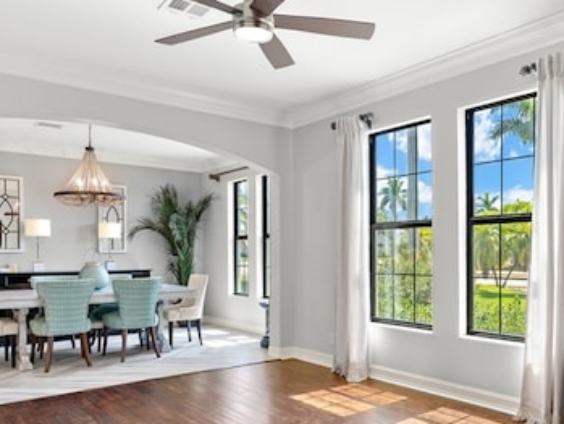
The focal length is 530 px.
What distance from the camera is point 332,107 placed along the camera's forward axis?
5.54m

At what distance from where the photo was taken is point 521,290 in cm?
379

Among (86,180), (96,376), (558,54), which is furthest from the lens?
(86,180)

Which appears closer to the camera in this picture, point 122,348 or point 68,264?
point 122,348

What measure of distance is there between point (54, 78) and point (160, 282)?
2431 millimetres

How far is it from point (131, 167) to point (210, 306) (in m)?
2.62

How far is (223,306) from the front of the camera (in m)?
8.85

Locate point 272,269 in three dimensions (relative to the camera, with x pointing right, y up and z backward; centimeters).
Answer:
(-9, -67, -605)

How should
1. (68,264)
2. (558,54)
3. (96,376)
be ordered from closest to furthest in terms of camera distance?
(558,54), (96,376), (68,264)

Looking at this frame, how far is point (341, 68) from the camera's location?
466 centimetres

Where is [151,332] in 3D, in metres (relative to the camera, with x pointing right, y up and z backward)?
(-1.52, -1.43, -6.33)

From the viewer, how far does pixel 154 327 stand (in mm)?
6268

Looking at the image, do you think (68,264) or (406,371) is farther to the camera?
(68,264)

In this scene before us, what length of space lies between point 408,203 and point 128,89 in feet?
9.00

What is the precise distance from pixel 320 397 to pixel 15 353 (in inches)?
142

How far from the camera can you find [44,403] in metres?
4.39

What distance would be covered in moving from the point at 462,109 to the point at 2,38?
3.50 m

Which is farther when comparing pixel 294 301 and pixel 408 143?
pixel 294 301

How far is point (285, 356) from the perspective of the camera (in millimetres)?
5914

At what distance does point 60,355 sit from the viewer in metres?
6.48

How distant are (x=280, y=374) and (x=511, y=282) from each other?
2448 millimetres

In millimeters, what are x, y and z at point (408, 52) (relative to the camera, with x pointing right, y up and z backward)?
(1017, 1259, -4225)

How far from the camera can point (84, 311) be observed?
5783 mm
